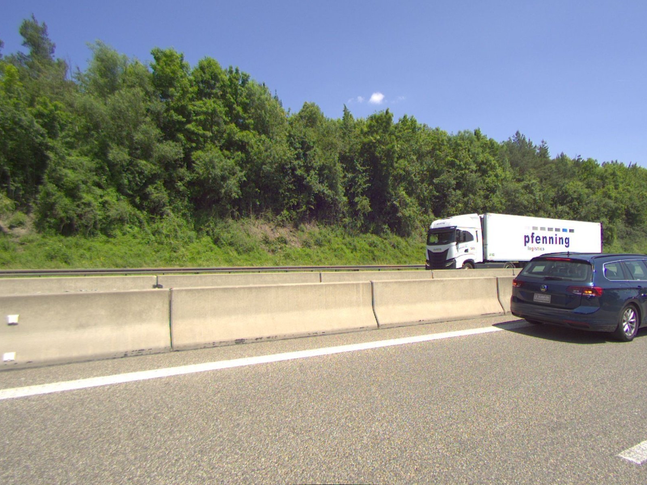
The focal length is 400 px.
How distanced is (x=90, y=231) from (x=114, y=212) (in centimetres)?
205

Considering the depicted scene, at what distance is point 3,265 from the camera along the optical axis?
22486 millimetres

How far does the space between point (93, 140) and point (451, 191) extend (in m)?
38.1

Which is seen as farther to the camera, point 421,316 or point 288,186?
point 288,186

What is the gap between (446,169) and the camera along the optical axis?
47.9 m

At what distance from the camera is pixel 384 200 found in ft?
151

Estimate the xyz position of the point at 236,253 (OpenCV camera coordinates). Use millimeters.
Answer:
(-6738, 799, 31172)

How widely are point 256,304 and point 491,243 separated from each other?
73.9ft

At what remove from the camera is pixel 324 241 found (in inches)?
1475

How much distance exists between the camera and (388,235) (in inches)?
1685

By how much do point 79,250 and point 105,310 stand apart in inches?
987

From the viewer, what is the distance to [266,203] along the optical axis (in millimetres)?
39341

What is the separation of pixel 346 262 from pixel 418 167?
19171mm

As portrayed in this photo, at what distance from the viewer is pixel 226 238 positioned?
3311 centimetres

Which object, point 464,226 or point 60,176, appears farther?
point 60,176

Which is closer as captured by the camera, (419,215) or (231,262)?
(231,262)

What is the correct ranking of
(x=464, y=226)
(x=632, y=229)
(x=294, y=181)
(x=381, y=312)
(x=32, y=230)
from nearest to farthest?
(x=381, y=312) < (x=464, y=226) < (x=32, y=230) < (x=294, y=181) < (x=632, y=229)

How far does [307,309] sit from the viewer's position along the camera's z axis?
6686 mm

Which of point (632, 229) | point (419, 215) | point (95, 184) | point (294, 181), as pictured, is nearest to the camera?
point (95, 184)

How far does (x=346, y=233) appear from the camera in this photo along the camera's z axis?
40.7 metres

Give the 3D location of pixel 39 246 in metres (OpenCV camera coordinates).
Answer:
(-18.05, 0.27, 25.94)

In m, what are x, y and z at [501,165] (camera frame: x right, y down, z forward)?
(26.01, -10.84, 57.57)

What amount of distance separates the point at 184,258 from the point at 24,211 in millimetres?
11974
